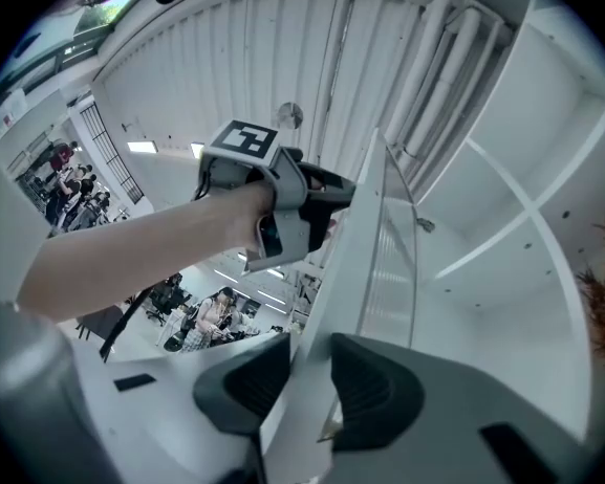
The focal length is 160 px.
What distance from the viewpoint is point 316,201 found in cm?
17.9

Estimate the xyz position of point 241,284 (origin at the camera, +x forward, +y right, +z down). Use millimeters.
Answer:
(4816, -1974, 1355)

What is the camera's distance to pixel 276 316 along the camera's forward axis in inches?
176.77

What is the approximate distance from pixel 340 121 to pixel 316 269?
2.62 meters

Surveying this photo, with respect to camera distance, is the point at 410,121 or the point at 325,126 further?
the point at 325,126

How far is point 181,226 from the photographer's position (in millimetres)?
112

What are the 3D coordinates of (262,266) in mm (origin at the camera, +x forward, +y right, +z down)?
(121, -31, 19)

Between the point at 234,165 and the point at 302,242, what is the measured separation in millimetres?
103

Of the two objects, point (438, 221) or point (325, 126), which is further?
point (325, 126)

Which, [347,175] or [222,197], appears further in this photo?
[347,175]

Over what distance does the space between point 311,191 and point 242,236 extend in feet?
0.28

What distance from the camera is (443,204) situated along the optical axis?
0.42 metres

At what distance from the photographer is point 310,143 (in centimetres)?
143.1

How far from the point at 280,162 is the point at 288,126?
1158mm

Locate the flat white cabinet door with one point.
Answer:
(342, 266)

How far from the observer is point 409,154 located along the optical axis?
0.82 m

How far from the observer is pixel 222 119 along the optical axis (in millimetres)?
1511

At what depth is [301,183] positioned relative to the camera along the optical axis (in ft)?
0.45
